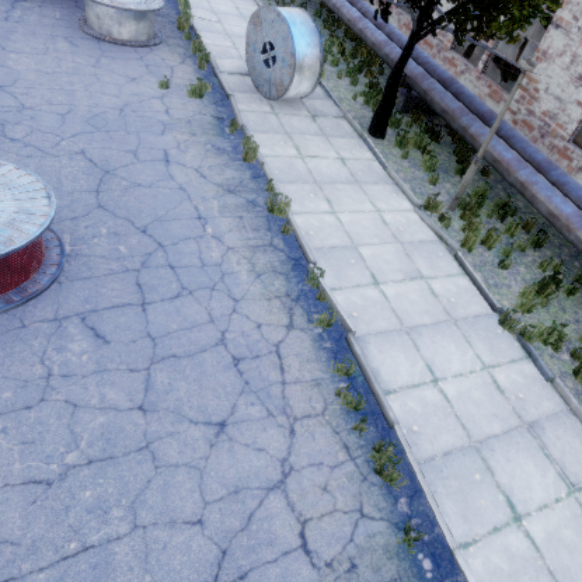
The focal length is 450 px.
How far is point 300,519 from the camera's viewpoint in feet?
15.7

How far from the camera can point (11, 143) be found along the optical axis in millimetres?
8325

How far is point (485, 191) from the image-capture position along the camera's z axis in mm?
10279

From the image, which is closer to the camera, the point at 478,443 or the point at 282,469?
the point at 282,469

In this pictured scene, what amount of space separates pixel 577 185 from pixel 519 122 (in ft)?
15.3

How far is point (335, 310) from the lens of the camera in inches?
271

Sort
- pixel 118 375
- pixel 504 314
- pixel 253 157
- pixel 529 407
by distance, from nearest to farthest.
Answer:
1. pixel 118 375
2. pixel 529 407
3. pixel 504 314
4. pixel 253 157

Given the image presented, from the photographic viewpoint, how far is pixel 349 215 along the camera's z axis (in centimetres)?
889

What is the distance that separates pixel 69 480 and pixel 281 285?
369 cm

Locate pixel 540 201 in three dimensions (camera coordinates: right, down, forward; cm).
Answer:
(531, -191, 887)

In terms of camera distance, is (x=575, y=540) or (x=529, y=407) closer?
(x=575, y=540)

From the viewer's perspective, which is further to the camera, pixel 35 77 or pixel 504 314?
pixel 35 77

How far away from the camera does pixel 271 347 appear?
20.7 ft

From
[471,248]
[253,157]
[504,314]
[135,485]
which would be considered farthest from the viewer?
[253,157]

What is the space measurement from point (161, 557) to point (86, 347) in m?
2.61

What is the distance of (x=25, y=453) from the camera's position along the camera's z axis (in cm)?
487

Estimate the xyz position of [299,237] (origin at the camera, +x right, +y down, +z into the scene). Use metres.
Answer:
(0.19, -0.93, 7.88)

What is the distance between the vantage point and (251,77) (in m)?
12.0

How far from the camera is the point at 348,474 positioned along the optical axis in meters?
5.21

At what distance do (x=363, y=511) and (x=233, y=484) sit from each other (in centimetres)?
146

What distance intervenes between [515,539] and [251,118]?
981cm

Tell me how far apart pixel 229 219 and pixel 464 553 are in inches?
239

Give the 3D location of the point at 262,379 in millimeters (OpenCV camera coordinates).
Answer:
(-323, 1139, 5915)
